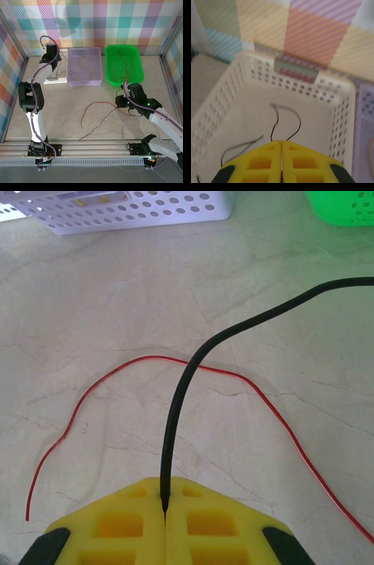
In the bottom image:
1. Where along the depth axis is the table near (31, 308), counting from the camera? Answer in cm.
38.1
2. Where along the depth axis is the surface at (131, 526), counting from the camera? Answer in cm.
7.2
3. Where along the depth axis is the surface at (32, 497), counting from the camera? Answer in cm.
31.8
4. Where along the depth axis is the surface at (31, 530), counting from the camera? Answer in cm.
30.9
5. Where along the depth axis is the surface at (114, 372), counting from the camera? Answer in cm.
31.1
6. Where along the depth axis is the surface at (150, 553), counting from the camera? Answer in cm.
5.6
